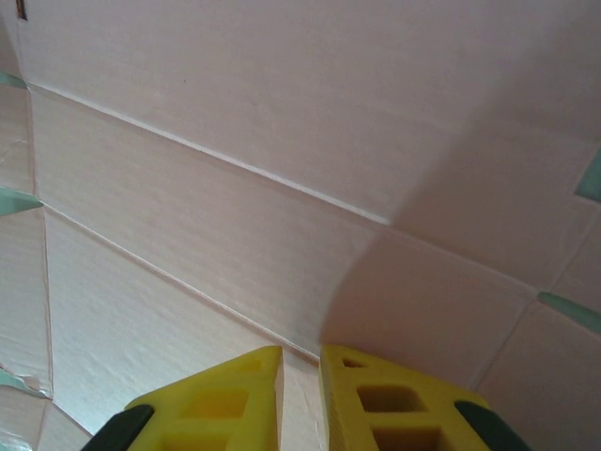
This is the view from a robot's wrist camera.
Nearer to camera: the paper box located at (236, 188), or the spot at (579, 390)?

The spot at (579, 390) is nearer.

Let me check the distance from the paper box located at (236, 188) to the spot at (327, 354). Answer in m.

Around 0.045 m, point to point.

Is the spot at (473, 192) located more distant from the camera compared to the spot at (236, 288)?

no

Tell me the distance from the camera to the spot at (186, 61). Answer in m.

About 0.087 m from the camera.

which of the spot at (327, 354) and the spot at (105, 292) does the camera see from farther away

The spot at (105, 292), it's more distant.

Estimate, in the real 3D scene, the distance from the spot at (473, 192) to the spot at (105, 292). Answer in m.

About 0.120 m.

Measure the straight-line distance from the spot at (434, 82) to the spot at (579, 390). Answer in m.

Around 0.063 m, point to point.

Can you tell how far the spot at (434, 82) is from the camera? Answer in m.

The spot at (434, 82) sits about 0.065 m away.

